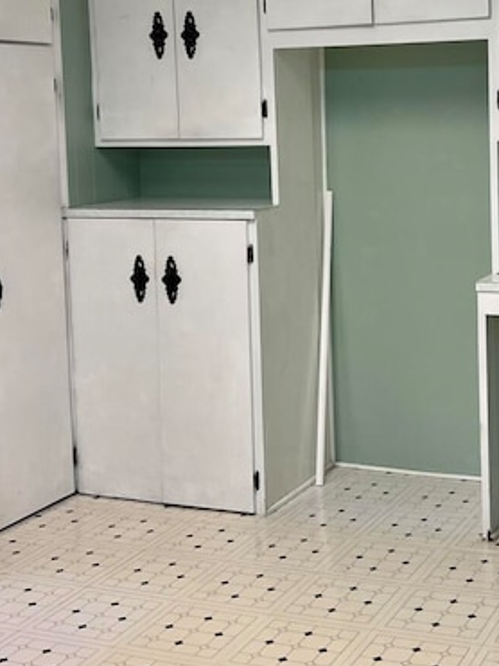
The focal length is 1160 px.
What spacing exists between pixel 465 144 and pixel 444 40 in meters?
0.55

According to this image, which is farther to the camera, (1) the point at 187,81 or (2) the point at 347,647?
(1) the point at 187,81

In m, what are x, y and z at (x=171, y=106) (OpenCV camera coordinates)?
(-0.31, -0.89, 4.57)

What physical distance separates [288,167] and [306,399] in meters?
0.94

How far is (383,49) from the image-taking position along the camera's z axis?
453cm

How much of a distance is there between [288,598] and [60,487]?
1.33m

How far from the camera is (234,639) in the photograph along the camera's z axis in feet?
11.3

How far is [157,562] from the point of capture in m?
4.07

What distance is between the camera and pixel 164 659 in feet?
11.1

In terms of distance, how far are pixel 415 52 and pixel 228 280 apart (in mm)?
1162

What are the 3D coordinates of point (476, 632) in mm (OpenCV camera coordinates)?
(649, 846, 3372)

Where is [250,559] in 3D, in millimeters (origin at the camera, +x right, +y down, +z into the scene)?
(11, 751, 4038)

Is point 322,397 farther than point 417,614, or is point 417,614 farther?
point 322,397

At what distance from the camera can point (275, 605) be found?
3.66m

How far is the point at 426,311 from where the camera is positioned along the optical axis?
4.64 meters

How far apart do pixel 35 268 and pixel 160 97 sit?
82 centimetres

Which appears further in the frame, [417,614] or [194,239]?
[194,239]

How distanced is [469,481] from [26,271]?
1.90m

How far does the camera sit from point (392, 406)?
4795mm

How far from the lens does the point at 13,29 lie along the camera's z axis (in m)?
4.27

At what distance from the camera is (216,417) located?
446 centimetres
